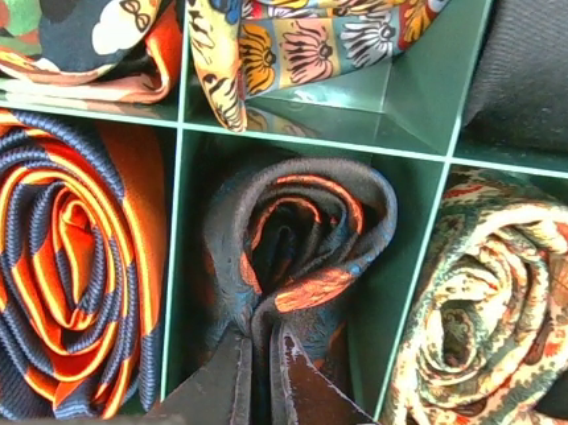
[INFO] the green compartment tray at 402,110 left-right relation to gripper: right
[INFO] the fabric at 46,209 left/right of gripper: left
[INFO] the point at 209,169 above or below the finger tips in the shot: above
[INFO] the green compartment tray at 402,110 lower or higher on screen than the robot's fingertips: higher
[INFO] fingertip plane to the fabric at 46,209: 0.021 m
